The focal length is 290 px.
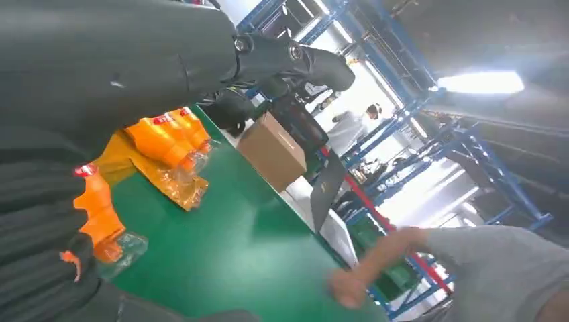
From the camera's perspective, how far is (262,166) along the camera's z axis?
97.9 cm

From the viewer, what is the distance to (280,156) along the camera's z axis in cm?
96.9

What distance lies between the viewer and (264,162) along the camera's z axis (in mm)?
975
